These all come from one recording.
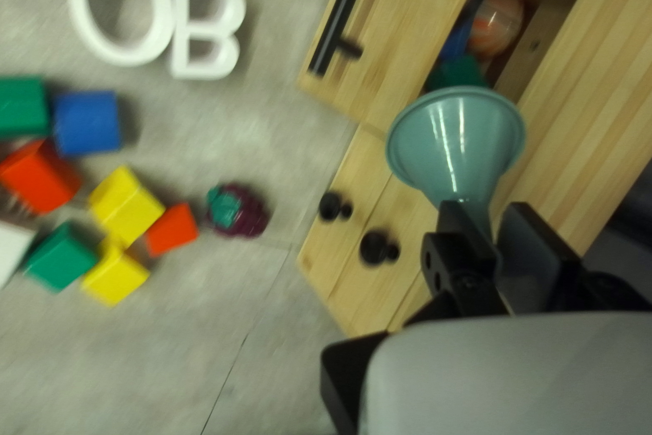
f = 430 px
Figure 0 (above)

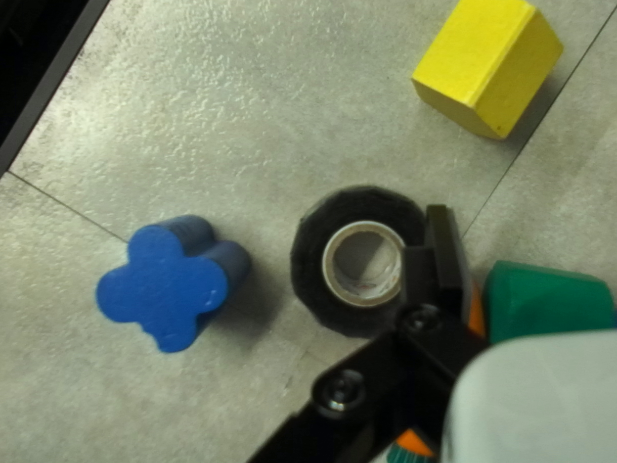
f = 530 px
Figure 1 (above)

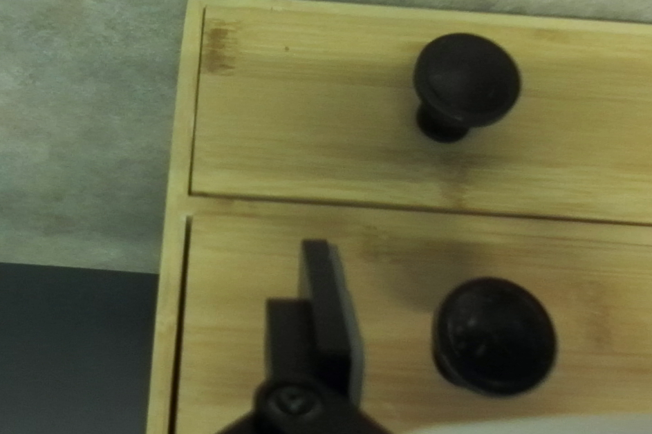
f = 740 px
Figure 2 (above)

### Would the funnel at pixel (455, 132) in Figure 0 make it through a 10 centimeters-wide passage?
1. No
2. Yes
2

